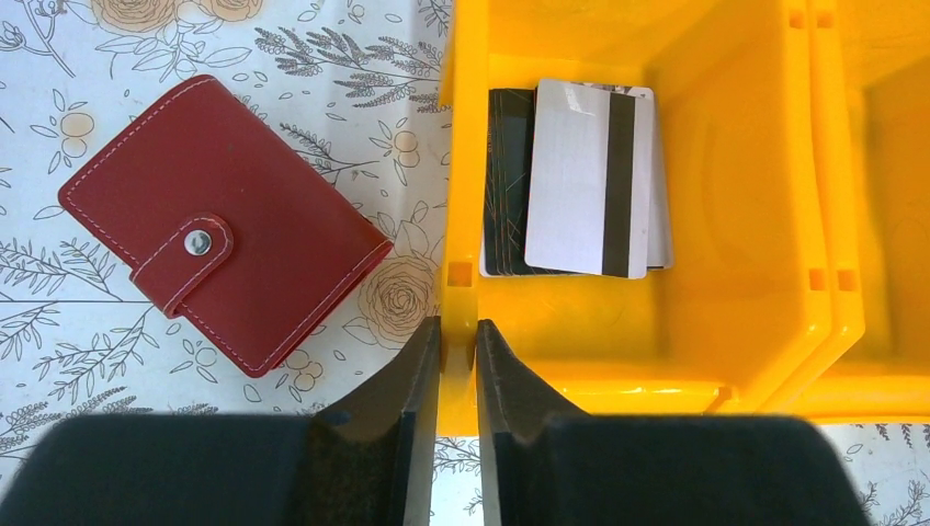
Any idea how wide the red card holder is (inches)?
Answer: Approximately 4.1 in
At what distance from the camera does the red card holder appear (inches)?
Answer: Approximately 7.2 in
